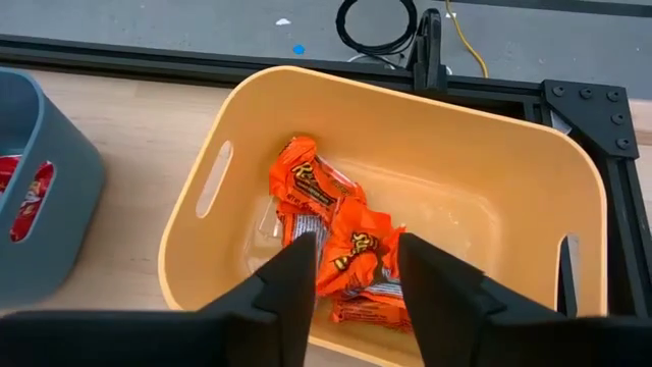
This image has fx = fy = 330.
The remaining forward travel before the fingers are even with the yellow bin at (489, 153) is 10.1 centimetres.
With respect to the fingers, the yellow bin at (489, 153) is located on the right.
